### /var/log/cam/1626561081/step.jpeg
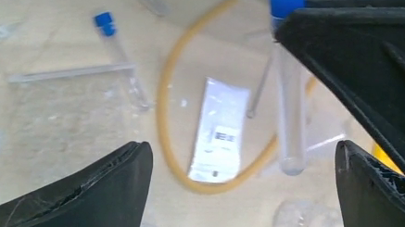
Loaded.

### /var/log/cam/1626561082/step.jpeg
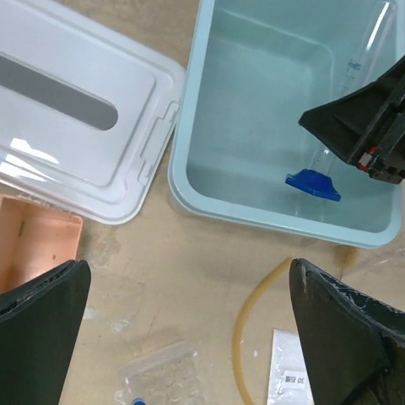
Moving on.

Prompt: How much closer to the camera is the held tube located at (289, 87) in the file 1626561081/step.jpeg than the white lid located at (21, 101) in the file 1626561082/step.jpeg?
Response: 201 mm

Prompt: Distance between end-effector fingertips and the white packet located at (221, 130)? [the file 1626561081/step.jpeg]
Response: around 243 mm

